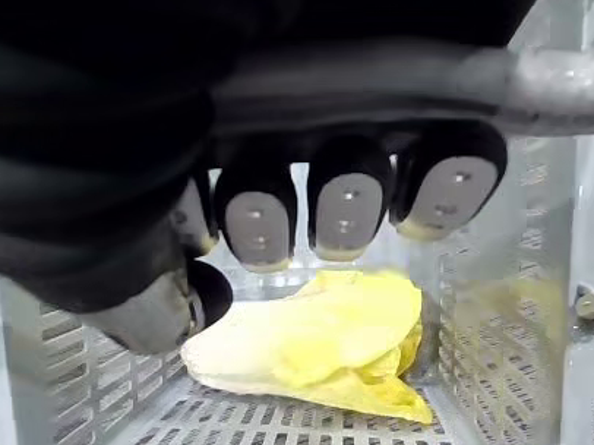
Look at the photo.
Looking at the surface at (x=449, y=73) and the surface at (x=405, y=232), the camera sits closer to the surface at (x=449, y=73).
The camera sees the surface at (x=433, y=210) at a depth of 96 mm.
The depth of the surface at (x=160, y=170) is 60 mm.
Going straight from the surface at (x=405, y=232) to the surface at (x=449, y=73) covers 41 mm.
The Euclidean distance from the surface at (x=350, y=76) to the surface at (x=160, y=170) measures 33 mm.
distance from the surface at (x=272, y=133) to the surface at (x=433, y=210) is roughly 38 mm
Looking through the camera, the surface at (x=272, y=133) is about 83 mm away.
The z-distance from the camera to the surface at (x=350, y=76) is 72 mm.
